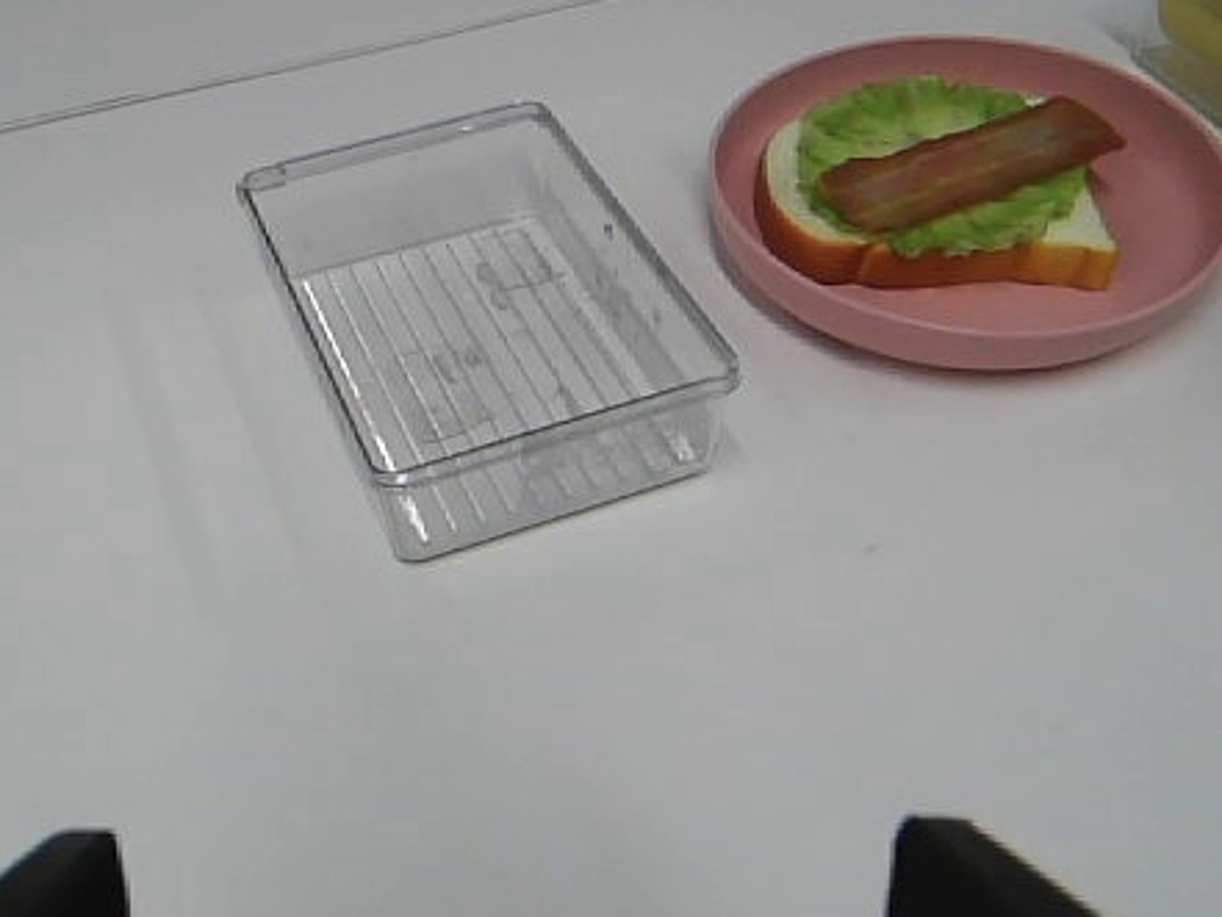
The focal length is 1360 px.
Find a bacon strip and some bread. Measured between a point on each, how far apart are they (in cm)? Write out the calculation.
Bacon strip: pixel (929, 178), depth ≈ 55.6 cm
Bread: pixel (1076, 247), depth ≈ 53.9 cm
Gap across the image ≈ 6.1 cm
Depth gap = 55.6 − 53.9 = 1.7 cm
Total distance = √(gap across the image² + depth gap²) = √(6.1² + 1.7²) = 6.3 cm
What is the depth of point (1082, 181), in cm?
55.5
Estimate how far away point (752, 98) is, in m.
0.61
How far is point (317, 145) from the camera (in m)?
0.65
